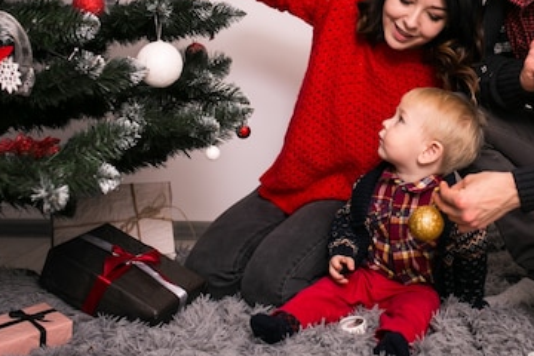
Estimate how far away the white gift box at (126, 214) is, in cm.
197.9
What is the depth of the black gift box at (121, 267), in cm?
160.4
